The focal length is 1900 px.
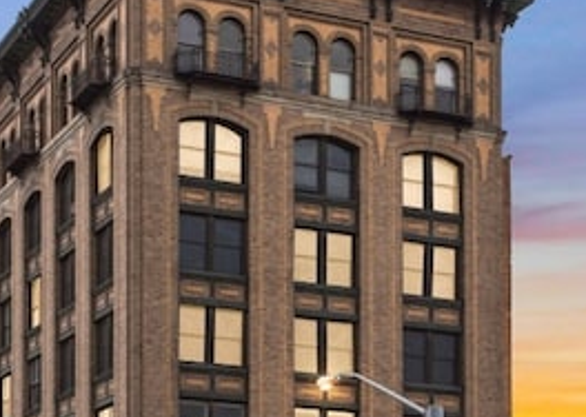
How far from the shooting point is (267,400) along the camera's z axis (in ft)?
230

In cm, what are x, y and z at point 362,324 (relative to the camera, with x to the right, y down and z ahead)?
(267, 445, 7255)

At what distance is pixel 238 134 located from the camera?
235 ft

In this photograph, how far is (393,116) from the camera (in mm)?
74815

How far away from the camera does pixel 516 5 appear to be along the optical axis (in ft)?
256

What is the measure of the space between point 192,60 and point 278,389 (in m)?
12.6

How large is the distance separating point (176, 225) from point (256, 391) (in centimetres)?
684

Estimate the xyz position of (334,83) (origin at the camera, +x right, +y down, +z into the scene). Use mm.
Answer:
(1582, -4843, 73933)

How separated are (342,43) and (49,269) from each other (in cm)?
1554

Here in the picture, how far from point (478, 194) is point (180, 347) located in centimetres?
1442

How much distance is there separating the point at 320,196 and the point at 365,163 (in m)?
2.24

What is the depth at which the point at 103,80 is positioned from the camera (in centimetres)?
7145

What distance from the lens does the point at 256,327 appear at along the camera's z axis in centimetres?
7048

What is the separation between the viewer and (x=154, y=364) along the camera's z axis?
225 feet

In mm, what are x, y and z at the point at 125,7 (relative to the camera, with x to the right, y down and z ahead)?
(-6172, -7383, 70192)

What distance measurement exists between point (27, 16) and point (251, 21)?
12378mm

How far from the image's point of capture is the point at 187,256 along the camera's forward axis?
70300 millimetres

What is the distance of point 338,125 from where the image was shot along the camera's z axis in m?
73.3
